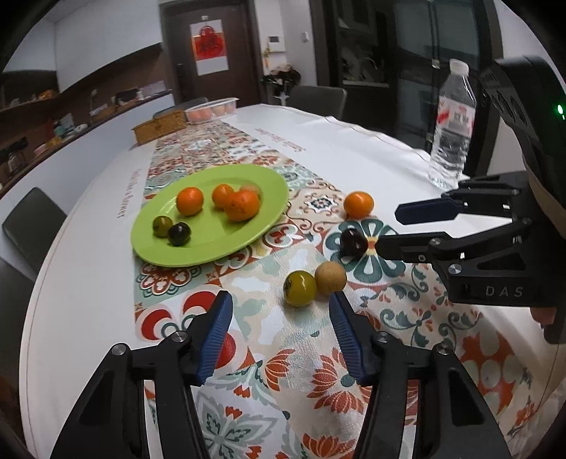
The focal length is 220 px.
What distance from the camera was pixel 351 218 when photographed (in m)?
0.244

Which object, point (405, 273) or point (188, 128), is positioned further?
point (188, 128)

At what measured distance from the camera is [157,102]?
1.346m

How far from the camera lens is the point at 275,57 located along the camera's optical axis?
5.597 ft

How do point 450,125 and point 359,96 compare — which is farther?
point 359,96

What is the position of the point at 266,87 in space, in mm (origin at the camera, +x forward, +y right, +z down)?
(1900, -144, -1632)

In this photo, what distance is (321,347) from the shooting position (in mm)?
143

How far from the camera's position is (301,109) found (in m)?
0.782

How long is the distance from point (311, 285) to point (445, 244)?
101mm

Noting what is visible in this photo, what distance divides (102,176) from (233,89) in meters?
1.976

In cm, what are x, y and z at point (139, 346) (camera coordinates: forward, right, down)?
(14.8, -12.6, 9.6)

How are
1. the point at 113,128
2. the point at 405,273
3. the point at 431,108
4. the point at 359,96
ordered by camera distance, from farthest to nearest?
the point at 359,96 → the point at 113,128 → the point at 431,108 → the point at 405,273

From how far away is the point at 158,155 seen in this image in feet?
1.850

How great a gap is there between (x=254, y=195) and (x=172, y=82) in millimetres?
2123

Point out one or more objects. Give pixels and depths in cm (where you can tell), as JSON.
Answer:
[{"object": "orange", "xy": [358, 204], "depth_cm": 23.0}, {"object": "green fruit", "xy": [299, 288], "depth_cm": 15.8}, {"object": "clear water bottle", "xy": [451, 127]}, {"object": "tan fruit", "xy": [330, 277], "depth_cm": 16.2}, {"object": "green plate", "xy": [269, 184], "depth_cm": 28.9}, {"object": "dark purple fruit", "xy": [352, 242], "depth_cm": 19.2}]

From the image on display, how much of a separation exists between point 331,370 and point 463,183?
17.9 centimetres

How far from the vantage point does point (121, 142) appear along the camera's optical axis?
1.367 metres

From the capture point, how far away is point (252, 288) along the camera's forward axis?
0.617 feet
